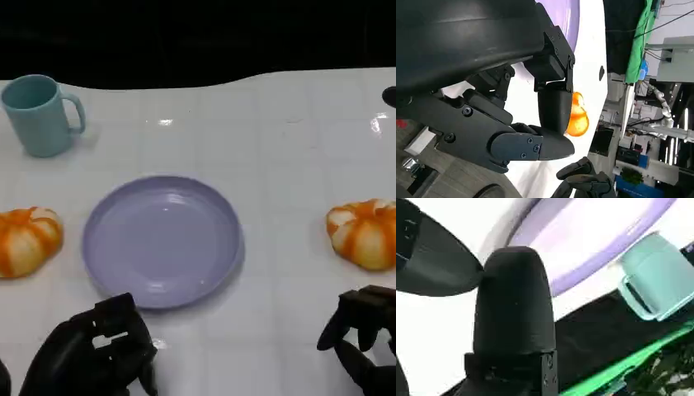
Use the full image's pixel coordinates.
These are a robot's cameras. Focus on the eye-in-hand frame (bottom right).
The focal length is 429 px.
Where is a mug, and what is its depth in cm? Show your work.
Location: (653, 281)
Opposite edges: (637, 297), (682, 255)
Apparent size = sqrt((682 - 637)**2 + (297 - 255)**2) = 62 px
Physical size ~ 7.5 cm
Depth = focal length * physical size / apparent size = 429 * 7.5 / 62 = 51.9 cm
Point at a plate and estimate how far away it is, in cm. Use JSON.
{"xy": [615, 200], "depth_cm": 35.0}
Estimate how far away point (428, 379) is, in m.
0.50
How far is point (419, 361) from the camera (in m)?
0.42
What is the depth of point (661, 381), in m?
4.01
